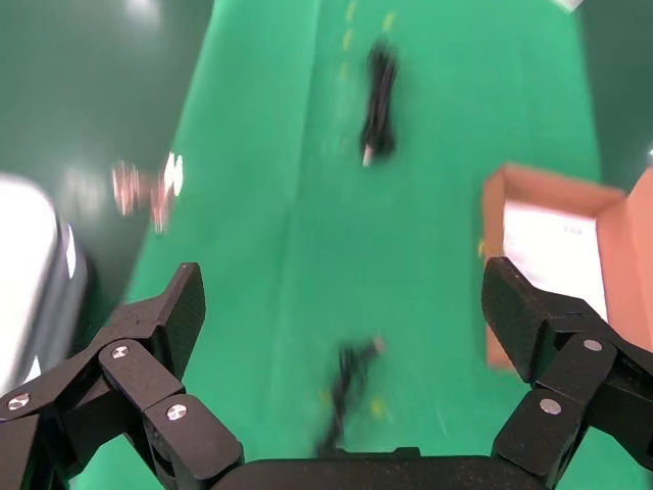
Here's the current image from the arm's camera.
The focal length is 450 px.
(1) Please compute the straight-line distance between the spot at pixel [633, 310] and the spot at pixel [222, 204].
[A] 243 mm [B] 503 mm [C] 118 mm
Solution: [B]
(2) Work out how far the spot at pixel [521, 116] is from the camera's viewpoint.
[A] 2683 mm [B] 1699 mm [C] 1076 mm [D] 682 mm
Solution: [D]
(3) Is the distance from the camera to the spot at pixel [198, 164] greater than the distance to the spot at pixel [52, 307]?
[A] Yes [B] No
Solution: [A]
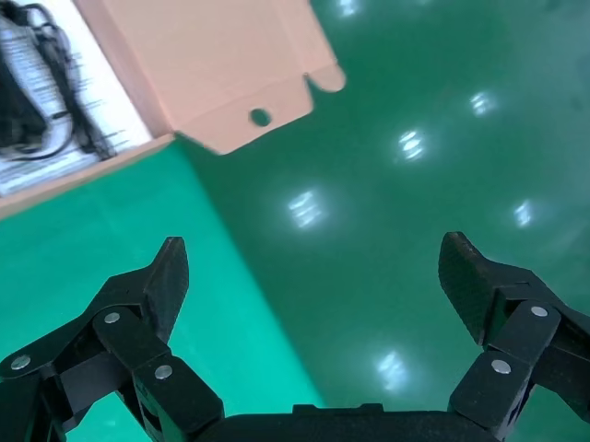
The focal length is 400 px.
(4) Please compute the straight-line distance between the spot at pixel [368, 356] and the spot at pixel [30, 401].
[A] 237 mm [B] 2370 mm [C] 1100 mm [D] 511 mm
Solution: [D]
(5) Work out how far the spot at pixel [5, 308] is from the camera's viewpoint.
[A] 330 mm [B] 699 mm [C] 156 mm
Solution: [A]
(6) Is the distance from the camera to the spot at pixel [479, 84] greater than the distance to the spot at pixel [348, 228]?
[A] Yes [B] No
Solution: [A]
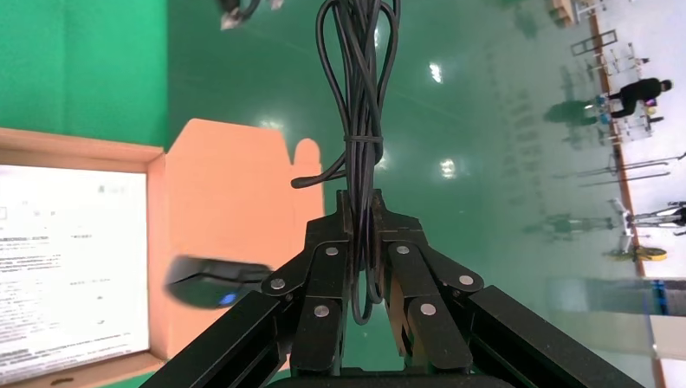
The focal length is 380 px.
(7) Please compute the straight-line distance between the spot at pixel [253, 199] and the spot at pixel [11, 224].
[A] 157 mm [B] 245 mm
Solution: [B]
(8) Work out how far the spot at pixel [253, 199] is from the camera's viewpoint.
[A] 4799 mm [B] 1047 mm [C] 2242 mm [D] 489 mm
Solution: [D]
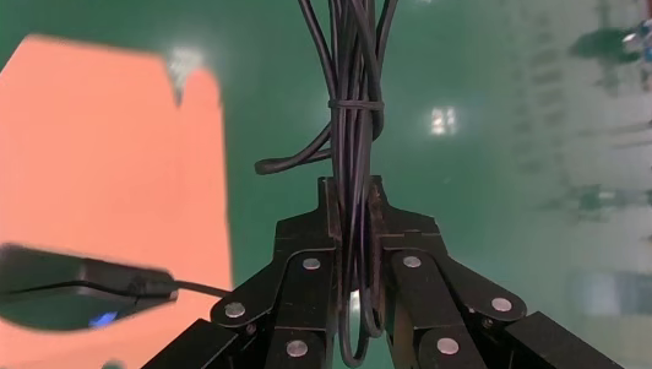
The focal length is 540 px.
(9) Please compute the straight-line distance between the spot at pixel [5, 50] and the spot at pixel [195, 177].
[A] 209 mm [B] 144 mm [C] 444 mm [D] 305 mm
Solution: [A]
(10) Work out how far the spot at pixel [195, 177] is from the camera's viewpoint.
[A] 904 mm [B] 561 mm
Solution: [B]
